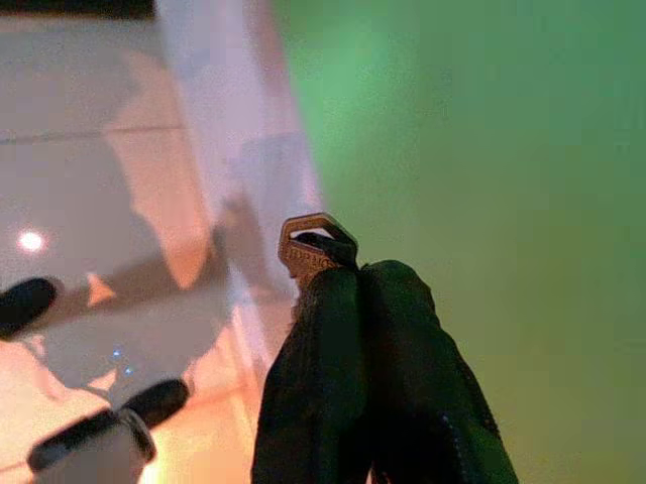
In this photo, of the brass key seen at <312, 247> and point <88, 380>, the one closer to the camera is the brass key seen at <312, 247>.
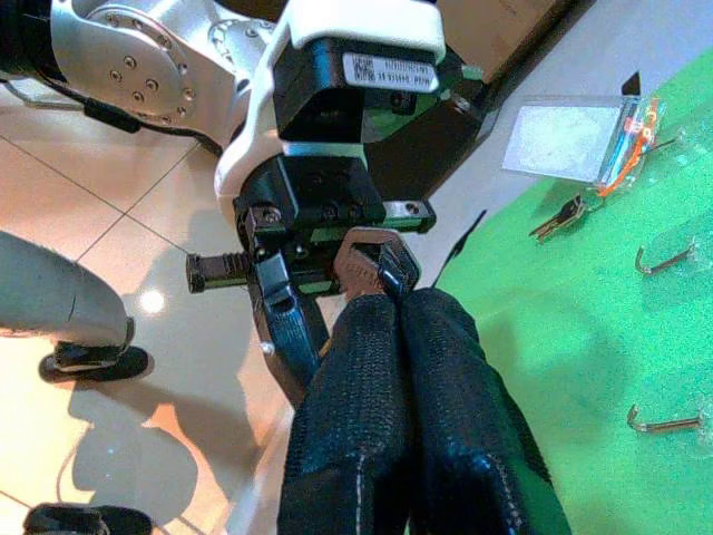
In this photo, of point <55, 450> and the small key seen at <365, 262>, the one closer to the camera is the small key seen at <365, 262>.
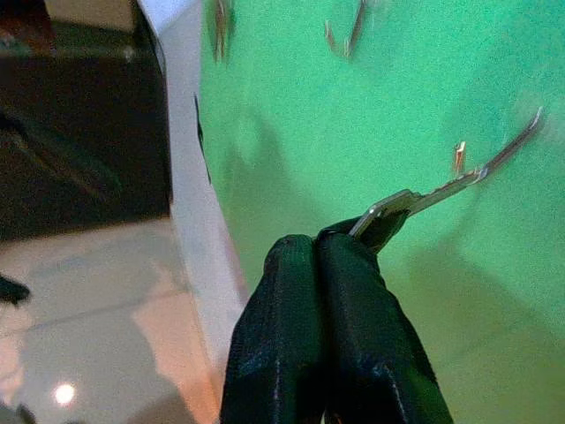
In this photo, of point <515, 187> and point <325, 155>, the one closer to the camera is point <515, 187>.
